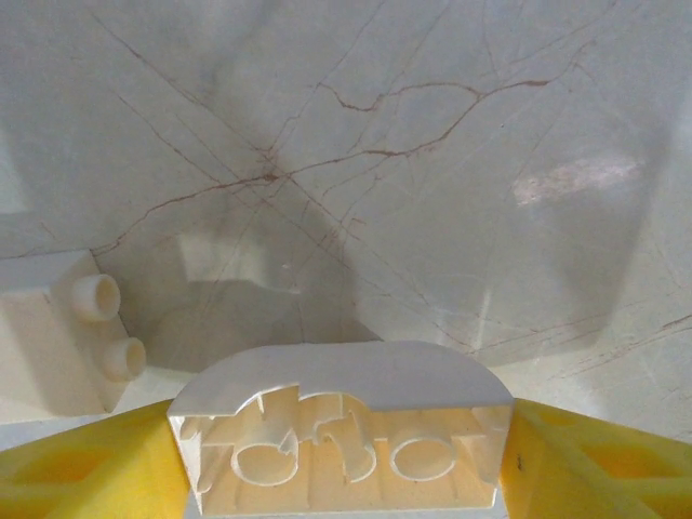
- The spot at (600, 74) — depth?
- 72 mm
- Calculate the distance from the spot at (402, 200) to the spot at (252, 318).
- 42 mm
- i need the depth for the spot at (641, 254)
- 89 mm
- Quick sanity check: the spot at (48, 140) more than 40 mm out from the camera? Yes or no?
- yes
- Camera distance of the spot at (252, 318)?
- 96 mm
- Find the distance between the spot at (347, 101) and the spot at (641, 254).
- 69 mm
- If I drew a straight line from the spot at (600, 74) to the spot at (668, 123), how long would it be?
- 17 mm
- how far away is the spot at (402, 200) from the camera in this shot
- 83 mm
